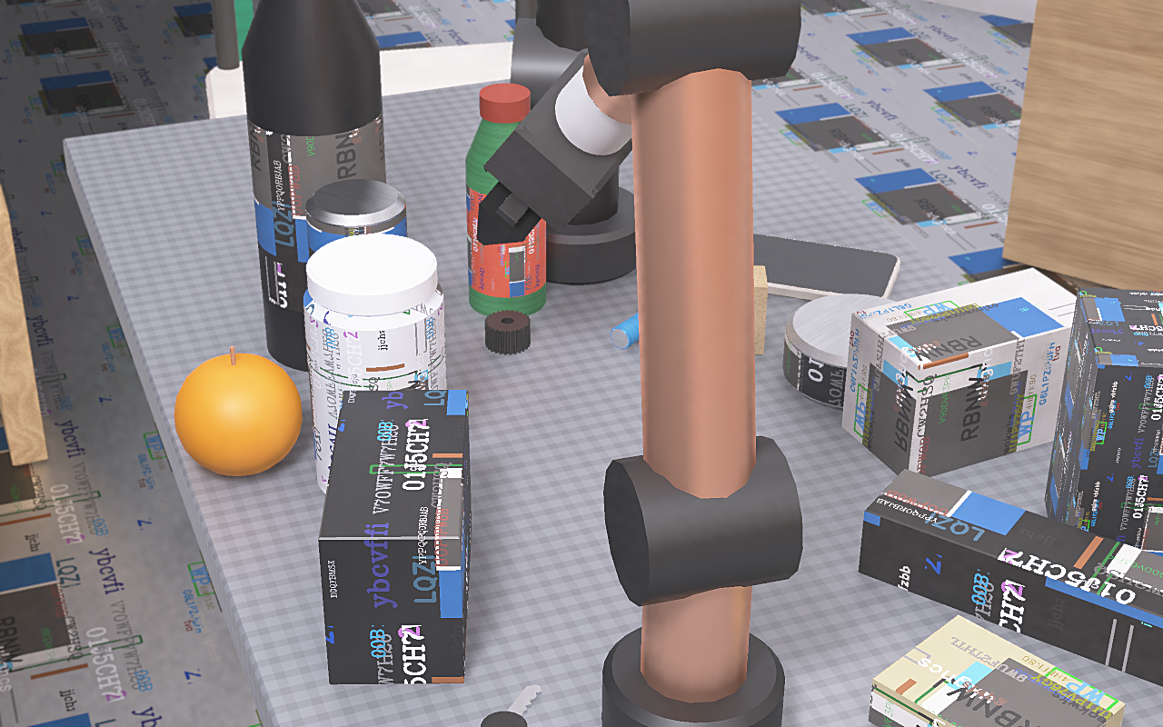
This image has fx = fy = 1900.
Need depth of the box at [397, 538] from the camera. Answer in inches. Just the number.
32.6

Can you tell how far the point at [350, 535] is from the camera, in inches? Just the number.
32.6

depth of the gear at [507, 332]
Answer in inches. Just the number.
44.2

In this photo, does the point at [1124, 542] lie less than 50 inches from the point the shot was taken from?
Yes

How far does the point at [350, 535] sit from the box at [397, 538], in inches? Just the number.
0.8

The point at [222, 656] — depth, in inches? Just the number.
82.6

